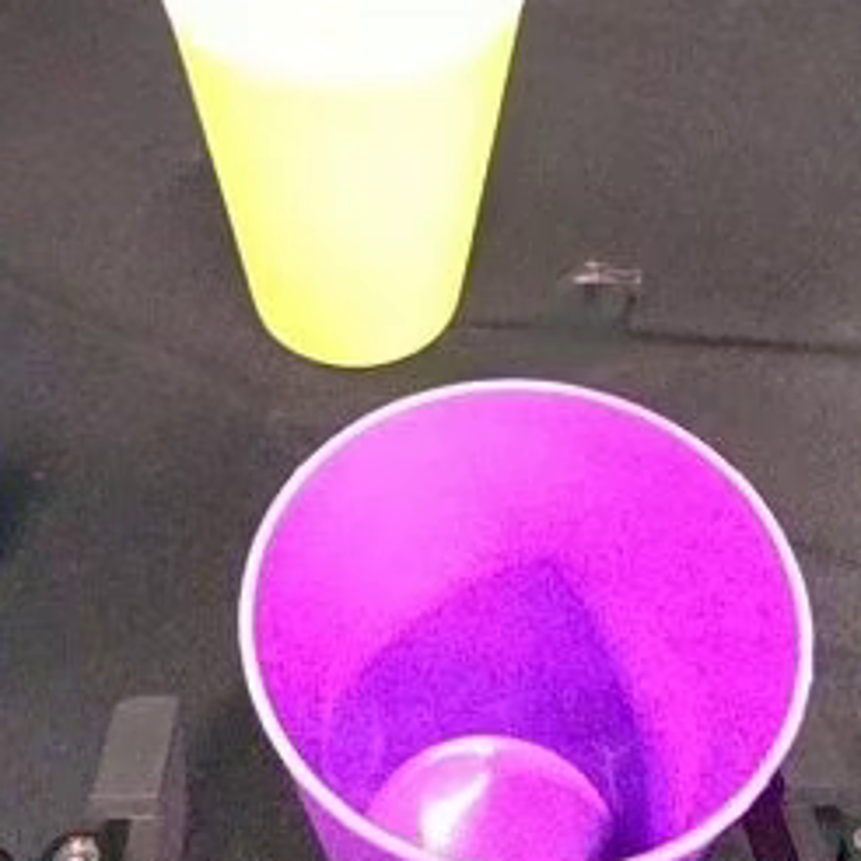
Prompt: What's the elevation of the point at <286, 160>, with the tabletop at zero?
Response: approx. 0.062 metres

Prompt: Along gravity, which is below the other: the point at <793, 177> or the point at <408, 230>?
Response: the point at <793, 177>

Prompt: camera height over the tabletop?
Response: approx. 0.219 metres

